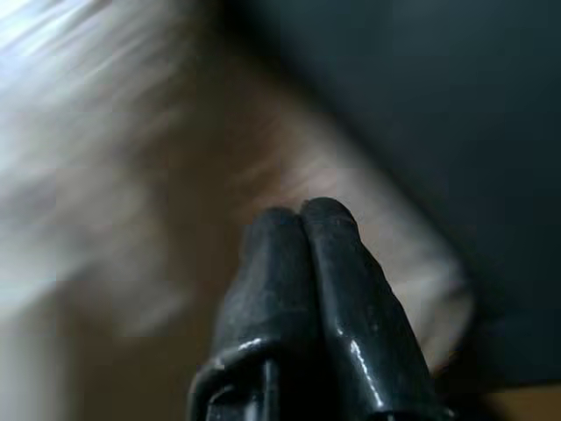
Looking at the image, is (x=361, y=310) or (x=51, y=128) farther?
(x=51, y=128)

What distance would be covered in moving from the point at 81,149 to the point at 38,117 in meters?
0.027

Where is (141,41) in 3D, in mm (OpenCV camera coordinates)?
(-77, -94, 197)

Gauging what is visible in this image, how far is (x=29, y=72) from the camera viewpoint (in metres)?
0.167

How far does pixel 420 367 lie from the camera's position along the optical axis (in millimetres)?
55

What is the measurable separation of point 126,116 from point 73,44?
0.177 ft

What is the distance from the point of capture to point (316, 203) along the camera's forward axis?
8.9 cm

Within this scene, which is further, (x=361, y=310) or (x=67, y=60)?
(x=67, y=60)

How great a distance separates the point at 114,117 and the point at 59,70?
38 millimetres

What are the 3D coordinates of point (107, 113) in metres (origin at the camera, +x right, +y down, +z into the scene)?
(-0.080, -0.044, 0.163)

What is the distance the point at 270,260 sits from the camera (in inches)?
2.46

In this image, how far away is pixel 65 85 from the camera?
0.539ft

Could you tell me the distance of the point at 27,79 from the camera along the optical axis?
164mm

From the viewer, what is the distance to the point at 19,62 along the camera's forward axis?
170mm

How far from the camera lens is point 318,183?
0.324 meters

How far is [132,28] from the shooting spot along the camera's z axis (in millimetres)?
198

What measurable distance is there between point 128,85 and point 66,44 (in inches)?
1.58

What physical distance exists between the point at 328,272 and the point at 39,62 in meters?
0.185

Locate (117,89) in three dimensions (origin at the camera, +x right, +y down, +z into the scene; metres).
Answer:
(-0.079, -0.058, 0.172)

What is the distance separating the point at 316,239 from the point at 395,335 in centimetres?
2.3
